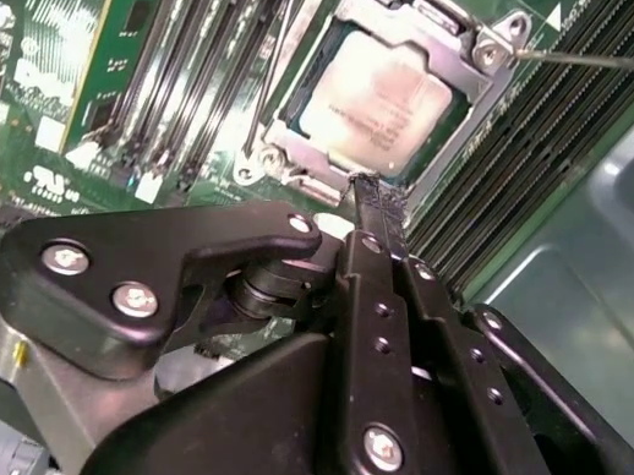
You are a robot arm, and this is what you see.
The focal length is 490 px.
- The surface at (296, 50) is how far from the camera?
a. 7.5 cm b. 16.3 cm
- b
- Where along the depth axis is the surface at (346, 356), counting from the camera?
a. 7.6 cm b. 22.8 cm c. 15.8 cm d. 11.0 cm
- a
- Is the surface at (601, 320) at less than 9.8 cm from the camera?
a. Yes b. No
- b
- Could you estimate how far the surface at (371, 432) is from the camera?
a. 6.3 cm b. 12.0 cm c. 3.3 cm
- a
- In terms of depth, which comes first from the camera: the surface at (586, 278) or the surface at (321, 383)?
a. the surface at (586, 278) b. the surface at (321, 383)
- b
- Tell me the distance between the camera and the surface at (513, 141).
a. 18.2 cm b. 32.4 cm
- a
